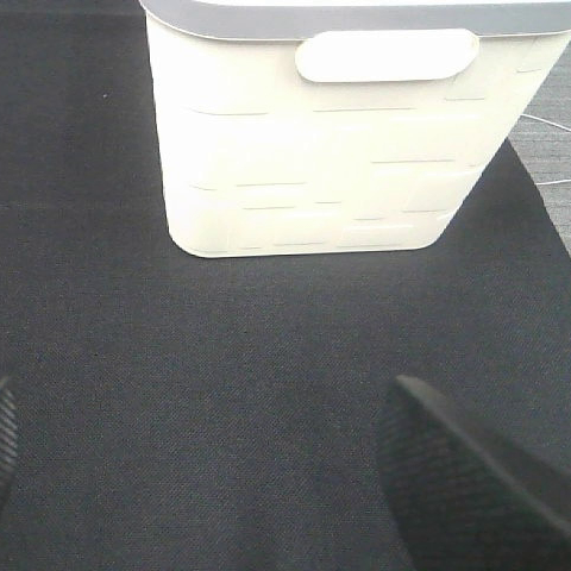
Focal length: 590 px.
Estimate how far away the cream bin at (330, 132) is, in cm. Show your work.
Physical span ≈ 20.2 cm
Edge pixels: (157, 129), (510, 129)
Apparent span = 510 - 157 = 353 px
Depth = focal length · physical span / apparent span = 590 · 20.2 / 353 = 33.8 cm
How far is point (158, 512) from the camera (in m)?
0.321
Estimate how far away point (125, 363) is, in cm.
37.7
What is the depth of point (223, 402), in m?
0.361
